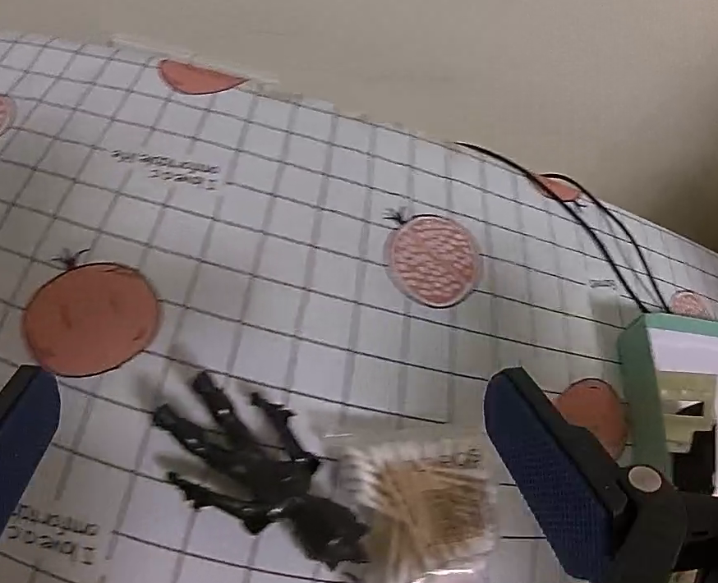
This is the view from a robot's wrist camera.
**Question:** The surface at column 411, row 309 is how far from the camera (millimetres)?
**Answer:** 280 mm

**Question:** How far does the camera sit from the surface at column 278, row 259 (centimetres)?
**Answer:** 26.8 cm

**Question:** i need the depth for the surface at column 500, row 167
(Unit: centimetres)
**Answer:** 37.3 cm

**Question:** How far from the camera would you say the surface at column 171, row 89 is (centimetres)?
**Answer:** 30.5 cm

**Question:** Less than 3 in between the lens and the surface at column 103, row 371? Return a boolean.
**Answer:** false

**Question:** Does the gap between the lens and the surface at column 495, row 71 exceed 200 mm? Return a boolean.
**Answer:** true

